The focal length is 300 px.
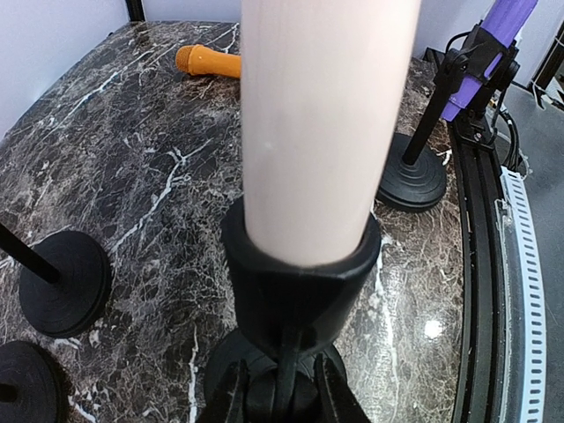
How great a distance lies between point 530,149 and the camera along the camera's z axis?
0.381 m

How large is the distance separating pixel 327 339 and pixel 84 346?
9.74 inches

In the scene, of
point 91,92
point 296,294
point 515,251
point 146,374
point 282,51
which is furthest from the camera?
point 91,92

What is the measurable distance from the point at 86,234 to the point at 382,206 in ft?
1.029

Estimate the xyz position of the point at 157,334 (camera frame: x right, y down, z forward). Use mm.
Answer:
(-101, 104, 232)

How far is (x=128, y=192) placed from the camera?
310 mm

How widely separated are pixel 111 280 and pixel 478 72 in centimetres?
39.0

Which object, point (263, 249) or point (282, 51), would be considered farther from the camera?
point (263, 249)

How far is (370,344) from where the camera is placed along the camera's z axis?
0.234 metres

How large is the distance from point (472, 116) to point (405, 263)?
0.975ft

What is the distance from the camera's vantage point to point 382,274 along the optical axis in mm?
269

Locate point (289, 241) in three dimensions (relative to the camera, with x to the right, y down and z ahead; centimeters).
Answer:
(0.3, 0.6, 6.8)

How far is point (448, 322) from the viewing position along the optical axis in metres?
0.242

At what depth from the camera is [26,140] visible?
1.175 feet

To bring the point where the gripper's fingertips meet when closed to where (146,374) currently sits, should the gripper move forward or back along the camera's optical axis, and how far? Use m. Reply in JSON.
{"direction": "forward", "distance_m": 0.121}

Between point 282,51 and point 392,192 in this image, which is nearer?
point 282,51

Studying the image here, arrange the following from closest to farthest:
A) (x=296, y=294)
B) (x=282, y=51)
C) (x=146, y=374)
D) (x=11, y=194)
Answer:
(x=282, y=51), (x=296, y=294), (x=146, y=374), (x=11, y=194)

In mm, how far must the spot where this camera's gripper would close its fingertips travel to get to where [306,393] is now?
24

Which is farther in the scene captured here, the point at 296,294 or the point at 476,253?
the point at 476,253

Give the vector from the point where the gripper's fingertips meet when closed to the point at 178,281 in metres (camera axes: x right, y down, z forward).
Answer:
(-0.089, 0.008, 0.167)

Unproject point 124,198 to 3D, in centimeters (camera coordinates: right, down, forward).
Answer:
(-16.5, -1.5, 30.4)

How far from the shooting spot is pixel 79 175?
0.321 m

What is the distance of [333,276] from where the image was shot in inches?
2.68

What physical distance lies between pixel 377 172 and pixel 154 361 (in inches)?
9.46

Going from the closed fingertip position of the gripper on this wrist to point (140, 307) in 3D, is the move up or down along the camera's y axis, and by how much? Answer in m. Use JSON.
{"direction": "down", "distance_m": 0.031}

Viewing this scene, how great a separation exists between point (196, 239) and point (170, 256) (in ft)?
0.099

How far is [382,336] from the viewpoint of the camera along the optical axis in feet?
0.778
